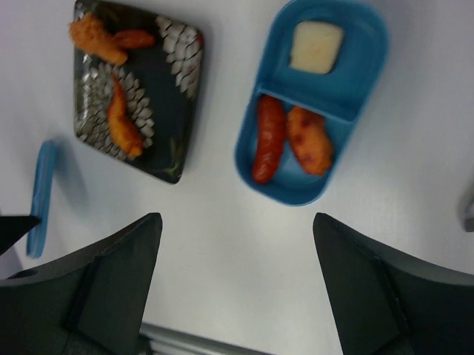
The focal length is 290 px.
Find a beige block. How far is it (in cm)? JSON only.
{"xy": [316, 46], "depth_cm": 25.6}
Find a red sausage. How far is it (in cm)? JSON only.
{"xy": [268, 137], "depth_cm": 29.6}
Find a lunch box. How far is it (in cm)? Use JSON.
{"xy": [248, 158], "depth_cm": 31.8}
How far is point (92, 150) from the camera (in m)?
0.457
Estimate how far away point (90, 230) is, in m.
0.523
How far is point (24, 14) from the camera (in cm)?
42.6
